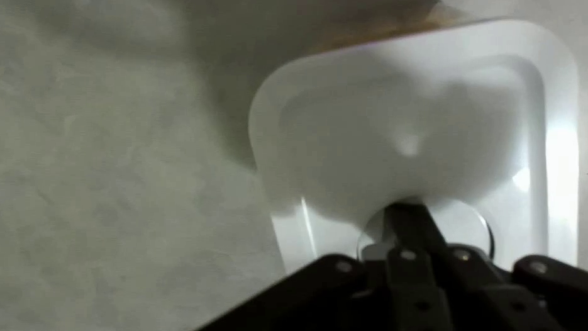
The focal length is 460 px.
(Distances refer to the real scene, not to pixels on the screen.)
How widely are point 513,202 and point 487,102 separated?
40 millimetres

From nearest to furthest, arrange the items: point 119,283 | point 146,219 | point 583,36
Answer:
point 583,36
point 146,219
point 119,283

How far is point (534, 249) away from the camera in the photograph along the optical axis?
168 millimetres

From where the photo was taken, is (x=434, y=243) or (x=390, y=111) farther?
(x=390, y=111)

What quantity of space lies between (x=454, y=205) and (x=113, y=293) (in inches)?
13.51

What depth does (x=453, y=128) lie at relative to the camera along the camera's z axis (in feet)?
0.52

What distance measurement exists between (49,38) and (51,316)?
0.838 feet

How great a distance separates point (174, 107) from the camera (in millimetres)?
334

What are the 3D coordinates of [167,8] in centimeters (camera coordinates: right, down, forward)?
(-8.0, -10.0, 30.7)

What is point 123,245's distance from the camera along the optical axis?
1.284ft

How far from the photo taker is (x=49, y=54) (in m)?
0.33

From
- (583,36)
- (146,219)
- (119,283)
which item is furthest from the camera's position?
(119,283)

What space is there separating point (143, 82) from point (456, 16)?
0.694 feet

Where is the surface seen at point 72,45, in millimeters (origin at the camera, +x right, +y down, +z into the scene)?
(-149, -80, 327)

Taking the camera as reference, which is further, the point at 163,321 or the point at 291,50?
the point at 163,321

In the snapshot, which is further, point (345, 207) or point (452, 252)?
point (345, 207)

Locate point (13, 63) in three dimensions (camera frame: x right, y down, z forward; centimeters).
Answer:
(-19.3, -7.0, 33.9)

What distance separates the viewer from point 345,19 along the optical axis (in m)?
0.29

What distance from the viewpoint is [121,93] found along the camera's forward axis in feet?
1.10

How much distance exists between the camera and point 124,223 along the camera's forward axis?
15.04 inches

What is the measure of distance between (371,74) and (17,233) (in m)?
0.37

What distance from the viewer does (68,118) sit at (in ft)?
1.15

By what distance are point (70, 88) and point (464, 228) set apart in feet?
0.95
